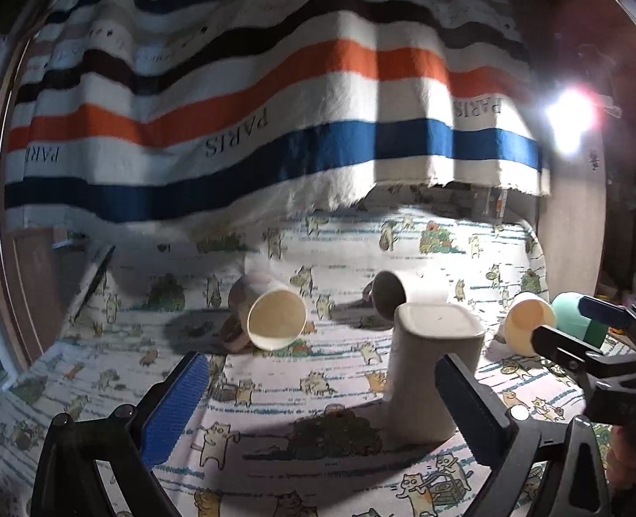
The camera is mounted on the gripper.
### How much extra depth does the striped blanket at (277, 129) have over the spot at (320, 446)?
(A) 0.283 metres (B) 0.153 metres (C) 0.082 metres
B

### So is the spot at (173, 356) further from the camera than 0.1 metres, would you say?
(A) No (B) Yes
B

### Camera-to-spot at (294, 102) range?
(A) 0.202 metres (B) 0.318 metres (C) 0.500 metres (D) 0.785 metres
B

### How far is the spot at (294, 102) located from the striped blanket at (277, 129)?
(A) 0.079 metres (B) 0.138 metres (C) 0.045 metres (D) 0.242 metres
C

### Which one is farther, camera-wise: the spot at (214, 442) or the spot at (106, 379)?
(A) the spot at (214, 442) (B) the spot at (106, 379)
B

